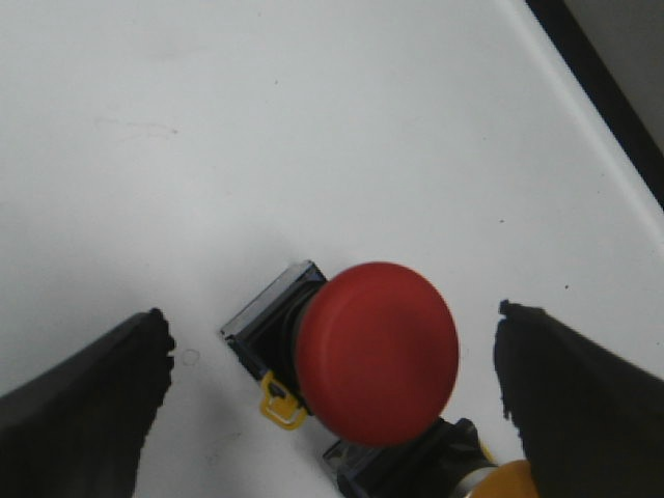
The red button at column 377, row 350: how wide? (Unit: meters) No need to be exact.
Somewhere near 0.04 meters.

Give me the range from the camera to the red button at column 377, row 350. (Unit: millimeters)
Depth: 108 millimeters.

